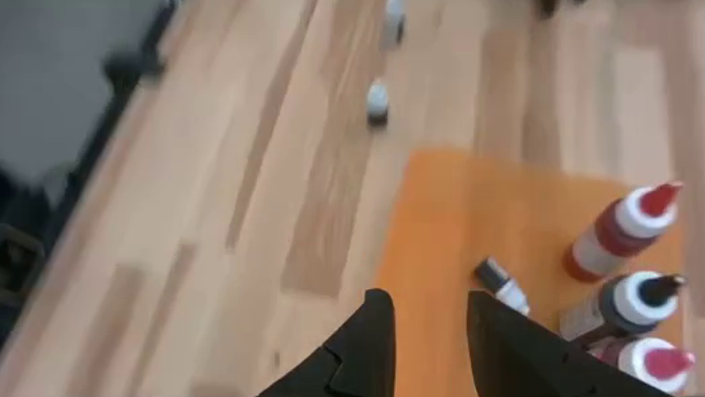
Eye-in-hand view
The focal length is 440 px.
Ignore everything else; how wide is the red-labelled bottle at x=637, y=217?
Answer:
Approximately 3.2 centimeters
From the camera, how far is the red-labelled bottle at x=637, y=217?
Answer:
Approximately 25.0 centimeters
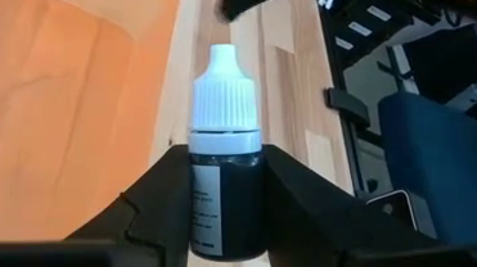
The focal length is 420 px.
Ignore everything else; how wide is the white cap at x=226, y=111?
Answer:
Approximately 1.4 centimeters
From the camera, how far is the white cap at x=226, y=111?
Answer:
Approximately 9.5 centimeters
